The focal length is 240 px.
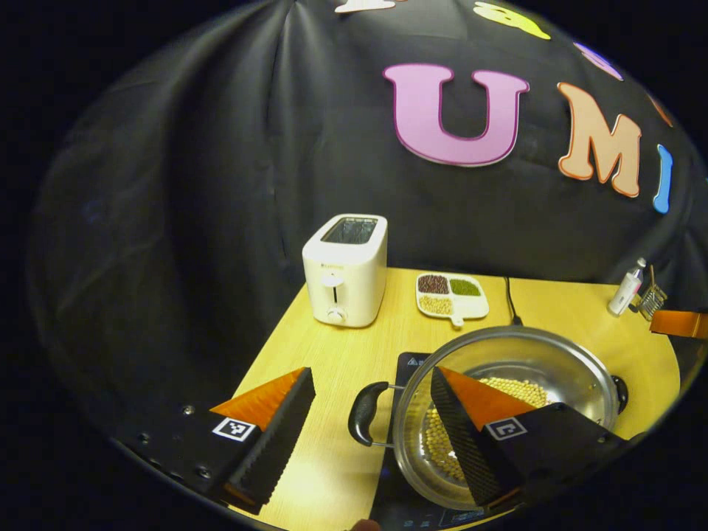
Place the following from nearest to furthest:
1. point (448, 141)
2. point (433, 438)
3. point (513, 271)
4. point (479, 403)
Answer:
point (479, 403)
point (433, 438)
point (448, 141)
point (513, 271)

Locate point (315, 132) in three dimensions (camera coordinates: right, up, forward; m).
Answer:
(-0.096, 0.349, 0.462)

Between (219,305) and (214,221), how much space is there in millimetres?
220

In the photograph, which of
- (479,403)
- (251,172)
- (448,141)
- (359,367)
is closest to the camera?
(479,403)

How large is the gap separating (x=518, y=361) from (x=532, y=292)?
0.38 meters

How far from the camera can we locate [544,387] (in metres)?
0.20

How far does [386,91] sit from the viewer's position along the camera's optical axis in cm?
37.9

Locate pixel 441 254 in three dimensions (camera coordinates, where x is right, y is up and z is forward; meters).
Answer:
(0.220, 0.034, 0.567)

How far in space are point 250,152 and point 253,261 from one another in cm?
30.7

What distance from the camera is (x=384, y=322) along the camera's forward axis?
16.90 inches

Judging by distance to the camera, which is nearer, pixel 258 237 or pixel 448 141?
pixel 448 141

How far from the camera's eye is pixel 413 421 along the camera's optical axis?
0.571ft

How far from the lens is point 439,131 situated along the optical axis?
0.41m

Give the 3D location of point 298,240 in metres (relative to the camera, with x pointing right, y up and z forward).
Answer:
(-0.143, 0.072, 0.591)

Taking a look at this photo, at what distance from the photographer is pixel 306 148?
480 mm

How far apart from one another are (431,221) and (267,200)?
0.40m

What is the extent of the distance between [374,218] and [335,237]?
0.14m

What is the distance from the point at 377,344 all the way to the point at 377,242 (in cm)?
19.8

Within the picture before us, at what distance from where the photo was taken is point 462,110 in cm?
35.9

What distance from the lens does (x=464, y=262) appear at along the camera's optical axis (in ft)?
1.85

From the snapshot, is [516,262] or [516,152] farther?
[516,262]

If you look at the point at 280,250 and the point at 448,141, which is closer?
the point at 448,141

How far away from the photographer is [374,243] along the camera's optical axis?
383 millimetres
